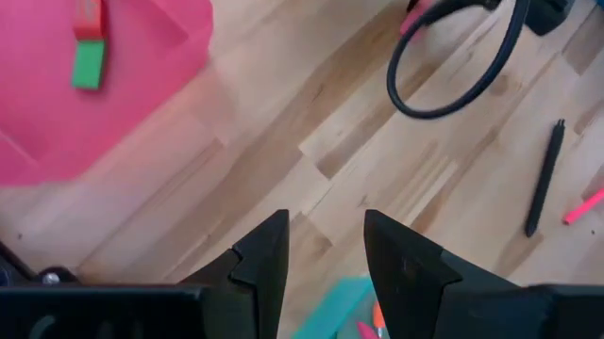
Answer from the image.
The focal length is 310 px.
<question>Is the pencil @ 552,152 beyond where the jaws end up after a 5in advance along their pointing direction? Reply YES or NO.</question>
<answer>YES</answer>
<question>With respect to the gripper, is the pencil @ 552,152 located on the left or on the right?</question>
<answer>That's right.</answer>
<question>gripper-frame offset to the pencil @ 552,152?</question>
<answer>Go 10.6in right, 1.6in down and 9.2in forward.</answer>
